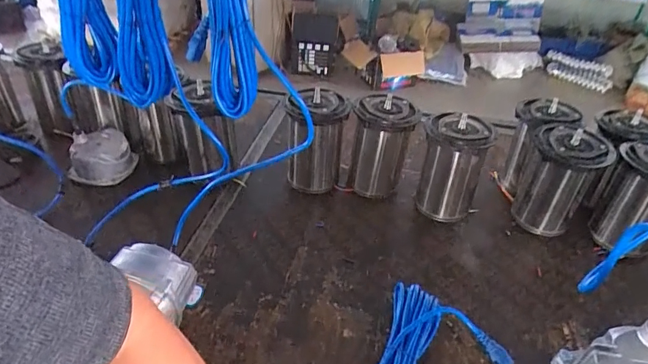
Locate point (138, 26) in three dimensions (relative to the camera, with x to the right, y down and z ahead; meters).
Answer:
(-0.263, -0.221, 0.623)

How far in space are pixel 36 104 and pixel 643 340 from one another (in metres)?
1.316

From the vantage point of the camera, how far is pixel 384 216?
1.032m

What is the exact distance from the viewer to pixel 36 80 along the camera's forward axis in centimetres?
108.6

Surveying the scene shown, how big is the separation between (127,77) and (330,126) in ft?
1.292

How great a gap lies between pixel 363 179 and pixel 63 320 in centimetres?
76.3

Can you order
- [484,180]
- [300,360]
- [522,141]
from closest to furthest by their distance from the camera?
[300,360]
[522,141]
[484,180]

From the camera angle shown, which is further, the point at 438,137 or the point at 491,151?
the point at 491,151

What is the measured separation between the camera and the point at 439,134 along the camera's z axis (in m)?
0.887

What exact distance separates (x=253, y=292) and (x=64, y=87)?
2.321 feet

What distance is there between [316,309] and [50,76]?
34.09 inches

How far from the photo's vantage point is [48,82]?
42.29 inches

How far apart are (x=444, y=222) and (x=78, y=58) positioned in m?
0.765

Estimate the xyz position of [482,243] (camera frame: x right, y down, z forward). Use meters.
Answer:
(0.342, 0.133, 0.952)

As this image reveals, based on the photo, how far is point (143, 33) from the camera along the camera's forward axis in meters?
0.627

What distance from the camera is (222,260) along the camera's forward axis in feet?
2.678

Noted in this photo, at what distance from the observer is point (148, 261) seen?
0.653 metres

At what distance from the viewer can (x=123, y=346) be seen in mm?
344

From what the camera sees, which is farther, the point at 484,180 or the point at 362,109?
the point at 484,180

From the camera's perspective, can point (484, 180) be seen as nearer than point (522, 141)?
No

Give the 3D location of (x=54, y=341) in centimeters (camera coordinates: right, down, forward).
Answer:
(-17.1, 10.1, 27.8)

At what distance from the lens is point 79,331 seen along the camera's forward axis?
29.5 centimetres

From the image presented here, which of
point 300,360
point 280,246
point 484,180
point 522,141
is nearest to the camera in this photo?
point 300,360
